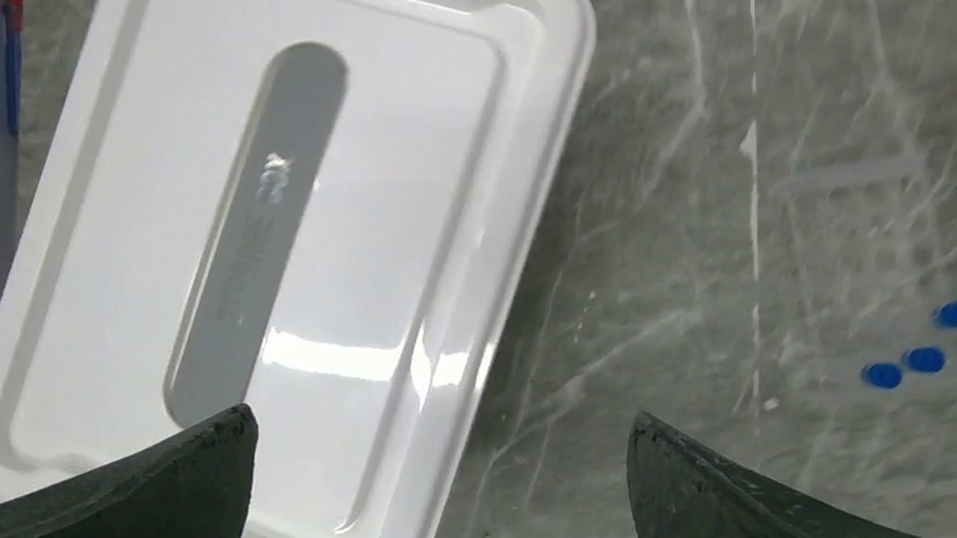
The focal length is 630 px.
Quick check: fingertips to the white lid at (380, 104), along the approach axis, how far? Answer in meters.
0.157
In image terms, is the white lid left of the end effector? Write 1 for yes and 0 for no.
1
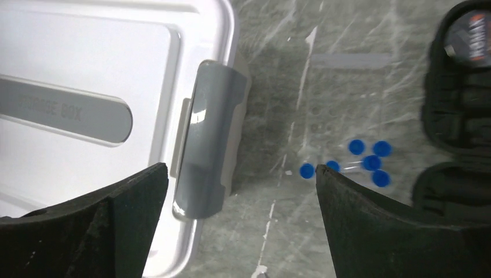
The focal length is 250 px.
Quick check: fingertips to the white lid, along the approach axis, how far? Answer in meters.
0.086
In image terms, is the grey latch at (220, 82) left of the end effector? Write 1 for yes and 0 for no.
1
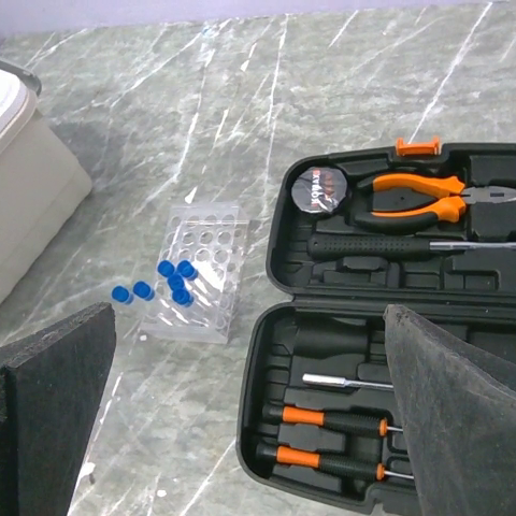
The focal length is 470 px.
Quick check: fingertips to the beige bin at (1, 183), along the approach axis, how far? Answer in meters.
0.273
In image terms, is the beige bin left of the end effector? Write 1 for yes and 0 for no.
1
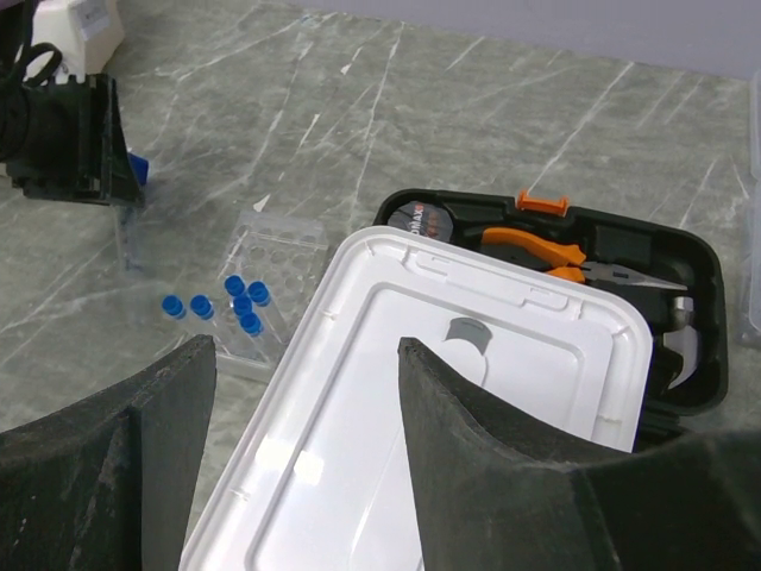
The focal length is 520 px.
Quick check: fingertips to the white lid at (309, 508), along the approach axis, how far? Answer in meters.
0.018
